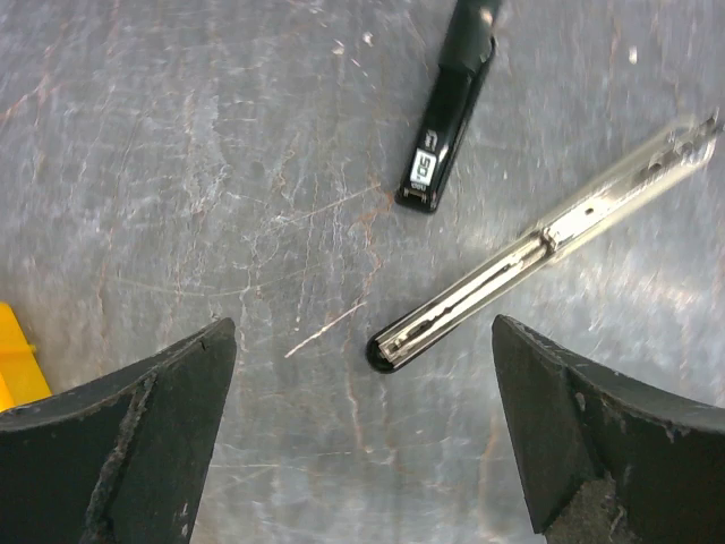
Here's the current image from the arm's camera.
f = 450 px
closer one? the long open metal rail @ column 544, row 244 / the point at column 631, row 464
The point at column 631, row 464 is closer to the camera.
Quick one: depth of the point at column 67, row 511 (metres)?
0.067m.
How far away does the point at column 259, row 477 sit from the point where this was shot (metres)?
Approximately 0.306m.
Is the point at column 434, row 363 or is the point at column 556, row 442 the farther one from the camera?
The point at column 434, row 363.
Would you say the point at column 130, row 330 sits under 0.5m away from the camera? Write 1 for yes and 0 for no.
1
